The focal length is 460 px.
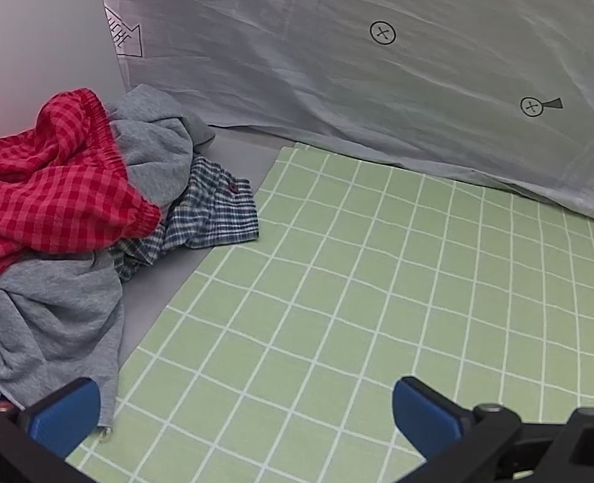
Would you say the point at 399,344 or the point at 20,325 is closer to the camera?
the point at 20,325

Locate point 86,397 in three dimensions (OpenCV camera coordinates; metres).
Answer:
(-0.054, 0.040, 0.105)

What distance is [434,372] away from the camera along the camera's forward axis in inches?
13.11

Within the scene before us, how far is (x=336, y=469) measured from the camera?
0.275 metres

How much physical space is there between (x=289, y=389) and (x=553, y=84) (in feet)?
1.345

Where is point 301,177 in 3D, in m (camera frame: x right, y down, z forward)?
(0.005, -0.070, 0.503)

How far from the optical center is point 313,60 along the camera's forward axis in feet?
1.697

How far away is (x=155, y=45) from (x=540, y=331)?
59.0cm

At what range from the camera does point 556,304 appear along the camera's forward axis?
1.270ft

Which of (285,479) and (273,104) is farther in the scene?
(273,104)

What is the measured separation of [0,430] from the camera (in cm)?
6.7

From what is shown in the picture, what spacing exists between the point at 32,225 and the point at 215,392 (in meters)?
0.184

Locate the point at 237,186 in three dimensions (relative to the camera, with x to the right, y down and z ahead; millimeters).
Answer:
(-63, -58, 483)

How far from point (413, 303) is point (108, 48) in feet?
1.686

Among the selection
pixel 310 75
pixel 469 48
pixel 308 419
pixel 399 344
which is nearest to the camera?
pixel 308 419

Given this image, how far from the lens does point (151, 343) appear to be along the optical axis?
34.1cm

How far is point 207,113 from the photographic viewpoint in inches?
24.28

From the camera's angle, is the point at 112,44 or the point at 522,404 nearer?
the point at 522,404

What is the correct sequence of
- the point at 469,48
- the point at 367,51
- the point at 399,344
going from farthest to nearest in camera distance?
the point at 367,51 → the point at 469,48 → the point at 399,344

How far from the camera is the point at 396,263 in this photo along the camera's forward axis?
0.418 meters

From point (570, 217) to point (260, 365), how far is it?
16.26 inches

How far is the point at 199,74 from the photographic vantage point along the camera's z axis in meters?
0.599

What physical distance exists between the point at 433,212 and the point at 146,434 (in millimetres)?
355
